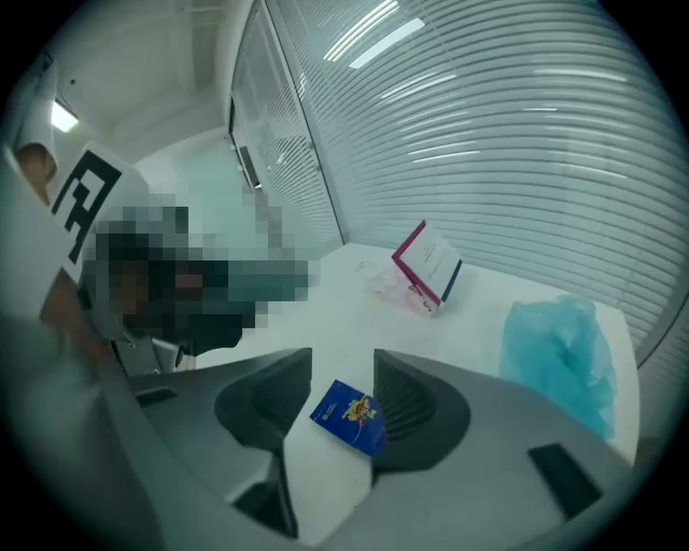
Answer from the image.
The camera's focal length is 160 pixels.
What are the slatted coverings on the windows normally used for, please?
Blocking or controlling light
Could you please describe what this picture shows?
A fisheye view shows a gripper above a white table holding a few items, with window blinds behind it and a partly pixelated area on the left.
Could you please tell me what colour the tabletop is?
The tabletop is white.
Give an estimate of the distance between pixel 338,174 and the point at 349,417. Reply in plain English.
A string stretched from pixel 338,174 to the point at 349,417 would measure 68.4 centimeters.
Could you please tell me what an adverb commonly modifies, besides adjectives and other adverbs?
An adverb also commonly modifies a verb.
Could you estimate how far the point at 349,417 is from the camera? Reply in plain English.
In this image, the depth of the point at 349,417 is roughly 14.0 centimeters.
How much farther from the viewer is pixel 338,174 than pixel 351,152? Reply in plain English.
Pixel 338,174 sits deeper in the scene than pixel 351,152, by 10.4 centimeters.
